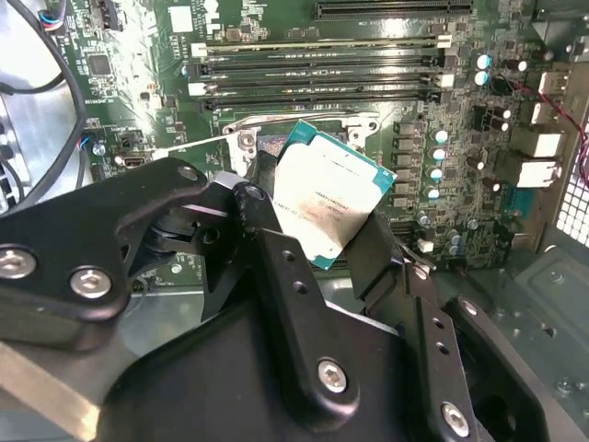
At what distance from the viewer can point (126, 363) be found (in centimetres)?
6.3

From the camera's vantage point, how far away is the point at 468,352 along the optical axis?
0.348ft

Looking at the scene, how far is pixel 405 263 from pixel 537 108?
0.174 meters

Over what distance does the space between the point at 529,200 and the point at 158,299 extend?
11.14 inches

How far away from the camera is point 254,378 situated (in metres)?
0.065

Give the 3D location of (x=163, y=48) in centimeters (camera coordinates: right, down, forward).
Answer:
(-7.8, -10.3, 21.8)

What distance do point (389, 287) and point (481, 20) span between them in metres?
0.191

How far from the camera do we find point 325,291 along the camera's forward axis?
0.934ft

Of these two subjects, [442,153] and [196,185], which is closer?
[196,185]

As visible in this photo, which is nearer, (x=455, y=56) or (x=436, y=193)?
(x=455, y=56)

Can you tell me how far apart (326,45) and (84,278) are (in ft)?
0.664

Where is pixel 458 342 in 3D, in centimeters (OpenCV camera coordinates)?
(5.0, 3.7, 10.9)

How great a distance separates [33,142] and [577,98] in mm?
351

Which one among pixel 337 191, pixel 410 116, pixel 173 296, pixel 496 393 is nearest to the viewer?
pixel 496 393

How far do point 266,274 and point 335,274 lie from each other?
216mm

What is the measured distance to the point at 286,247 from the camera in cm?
9.3

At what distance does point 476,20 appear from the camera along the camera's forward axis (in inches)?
8.61

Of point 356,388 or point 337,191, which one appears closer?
point 356,388

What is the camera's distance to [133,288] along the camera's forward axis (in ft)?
0.922

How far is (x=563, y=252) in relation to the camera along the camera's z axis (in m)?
0.229

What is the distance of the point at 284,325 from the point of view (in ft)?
0.229

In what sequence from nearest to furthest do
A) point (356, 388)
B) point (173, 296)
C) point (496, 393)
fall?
1. point (356, 388)
2. point (496, 393)
3. point (173, 296)

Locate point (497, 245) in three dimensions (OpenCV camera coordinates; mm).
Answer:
(163, 22, 288)
